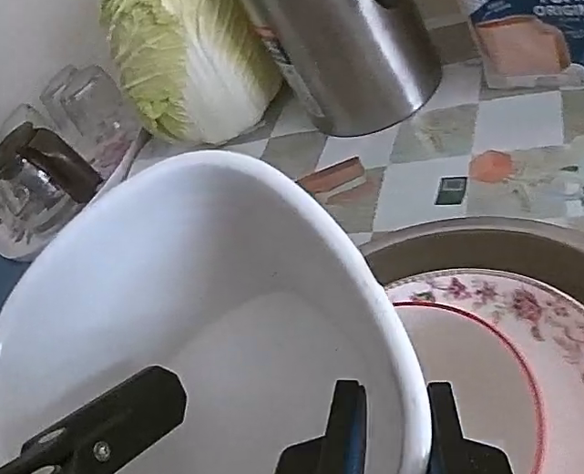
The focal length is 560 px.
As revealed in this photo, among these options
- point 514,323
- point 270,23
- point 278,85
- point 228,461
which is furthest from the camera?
point 278,85

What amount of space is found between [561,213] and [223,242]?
0.254m

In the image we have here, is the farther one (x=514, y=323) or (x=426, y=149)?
(x=426, y=149)

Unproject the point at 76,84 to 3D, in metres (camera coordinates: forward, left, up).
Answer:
(0.643, 0.271, 0.187)

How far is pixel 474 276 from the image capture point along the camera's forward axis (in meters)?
0.263

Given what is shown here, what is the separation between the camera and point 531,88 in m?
0.396

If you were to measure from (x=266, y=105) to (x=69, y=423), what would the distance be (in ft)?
1.443

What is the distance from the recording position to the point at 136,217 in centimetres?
14.1

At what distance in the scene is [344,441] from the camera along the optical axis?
0.097m

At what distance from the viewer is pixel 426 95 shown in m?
0.446

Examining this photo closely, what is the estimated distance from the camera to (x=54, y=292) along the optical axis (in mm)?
142

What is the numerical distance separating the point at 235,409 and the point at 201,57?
356 mm

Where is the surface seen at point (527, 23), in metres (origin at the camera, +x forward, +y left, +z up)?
(0.343, -0.158, 0.150)

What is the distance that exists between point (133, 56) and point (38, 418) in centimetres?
37.7

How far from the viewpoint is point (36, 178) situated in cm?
59.7

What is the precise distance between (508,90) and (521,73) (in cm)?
2.6

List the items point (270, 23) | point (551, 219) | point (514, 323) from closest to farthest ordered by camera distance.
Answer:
point (514, 323), point (551, 219), point (270, 23)

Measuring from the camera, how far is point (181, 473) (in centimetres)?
16.4

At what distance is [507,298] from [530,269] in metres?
0.018

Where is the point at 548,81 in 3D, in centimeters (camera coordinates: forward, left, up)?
(37.9, -18.9, 11.9)

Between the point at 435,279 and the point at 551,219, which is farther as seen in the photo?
the point at 551,219

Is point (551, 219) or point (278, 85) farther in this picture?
point (278, 85)

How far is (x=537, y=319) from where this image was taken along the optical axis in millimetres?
243
